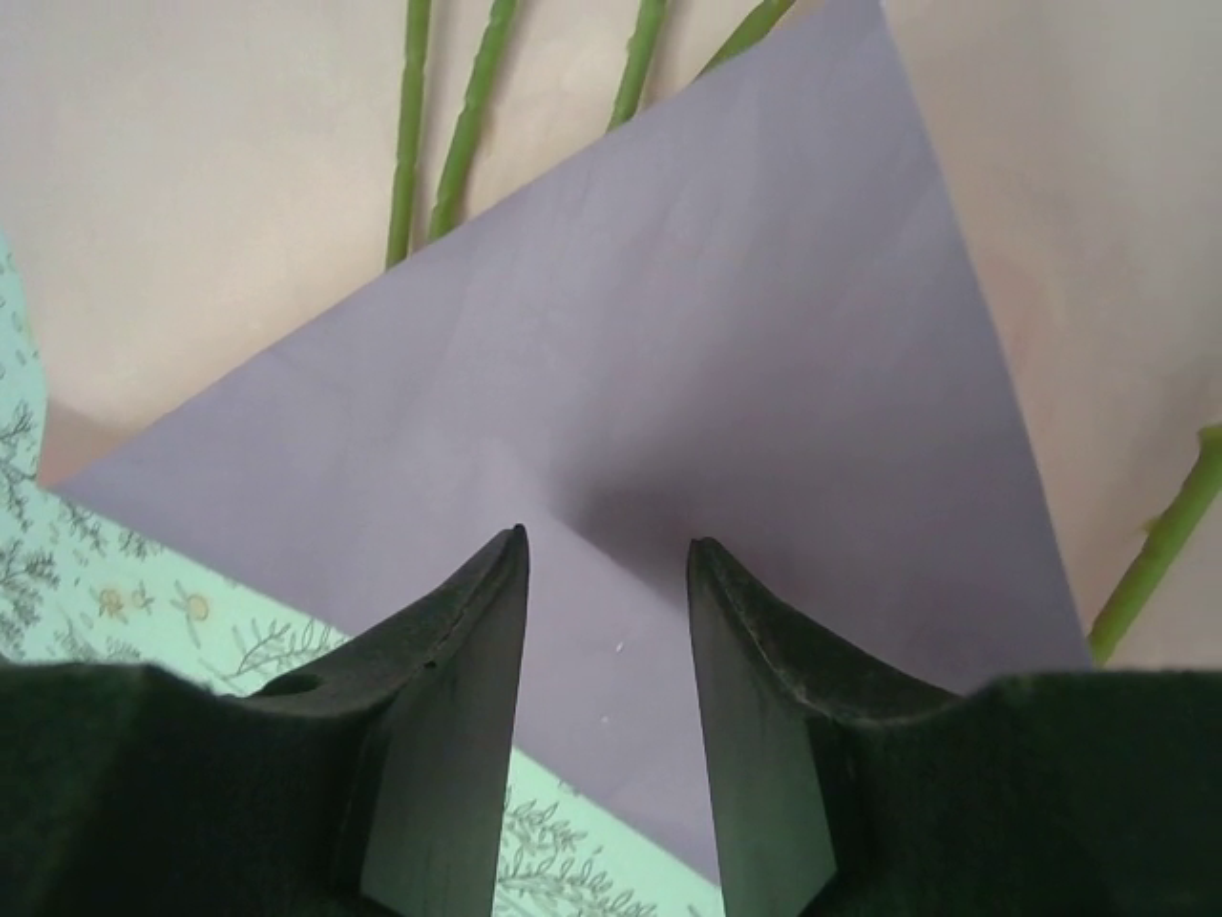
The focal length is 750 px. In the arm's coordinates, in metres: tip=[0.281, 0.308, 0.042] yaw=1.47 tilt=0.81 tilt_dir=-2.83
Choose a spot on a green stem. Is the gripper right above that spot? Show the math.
Green stem: pixel (1173, 526)
Spot straight below the gripper: (649, 525)
Gap right in the image: about 0.099 m
Gap up in the image: about 0.010 m
Image right, in the arm's axes = (cos(yaw), sin(yaw)) = (cos(1.47), sin(1.47)) = (0.101, 0.995)
Image up, in the arm's axes = (-sin(yaw), cos(yaw)) = (-0.995, 0.101)
Move = gap right * image right + gap up * image up = 0.099 * (0.101, 0.995) + 0.010 * (-0.995, 0.101) = (0.000, 0.100) m
Goal = tip + move = (0.281, 0.308) + (0.000, 0.100) = (0.281, 0.408) m
Length of the move = sqrt(0.000^2 + 0.100^2) = 0.100 m
Lined up (within 0.02 m)? 0.100 >= 0.02, so no
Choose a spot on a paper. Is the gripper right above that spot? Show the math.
Paper: pixel (718, 333)
Spot straight below the gripper: (649, 525)
Gap right in the image: about 0.015 m
Gap up in the image: about 0.044 m
Image right, in the arm's axes = (cos(yaw), sin(yaw)) = (cos(1.47), sin(1.47)) = (0.101, 0.995)
Image up, in the arm's axes = (-sin(yaw), cos(yaw)) = (-0.995, 0.101)
Move = gap right * image right + gap up * image up = 0.015 * (0.101, 0.995) + 0.044 * (-0.995, 0.101) = (-0.042, 0.019) m
Goal = tip + move = (0.281, 0.308) + (-0.042, 0.019) = (0.239, 0.327) m
Length of the move = sqrt((-0.042)^2 + 0.019^2) = 0.046 m
Lined up (within 0.02 m)? 0.046 >= 0.02, so no
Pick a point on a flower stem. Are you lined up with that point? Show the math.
Flower stem: pixel (417, 39)
Spot straight below the gripper: (649, 525)
Gap right in the image: about -0.056 m
Gap up in the image: about 0.111 m
Image right, in the arm's axes = (cos(yaw), sin(yaw)) = (cos(1.47), sin(1.47)) = (0.101, 0.995)
Image up, in the arm's axes = (-sin(yaw), cos(yaw)) = (-0.995, 0.101)
Move = gap right * image right + gap up * image up = -0.056 * (0.101, 0.995) + 0.111 * (-0.995, 0.101) = (-0.116, -0.045) m
Goal = tip + move = (0.281, 0.308) + (-0.116, -0.045) = (0.165, 0.263) m
Length of the move = sqrt((-0.116)^2 + (-0.045)^2) = 0.124 m
Lined up (within 0.02 m)? 0.124 >= 0.02, so no
